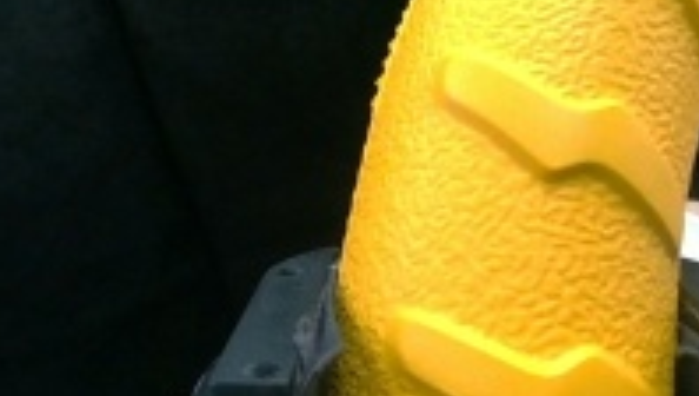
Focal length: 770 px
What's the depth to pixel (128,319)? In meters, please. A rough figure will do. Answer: Approximately 1.32 m.
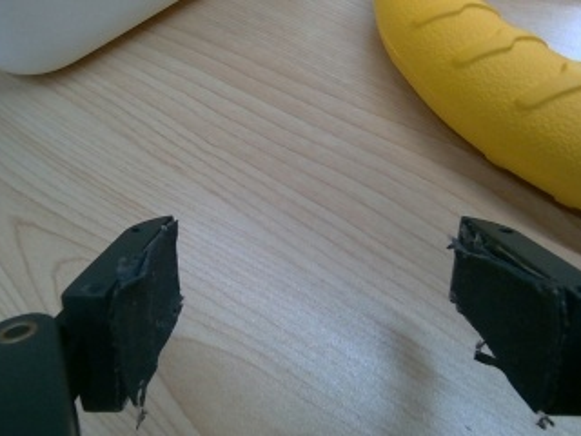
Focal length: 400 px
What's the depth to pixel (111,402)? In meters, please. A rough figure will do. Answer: Approximately 0.07 m.
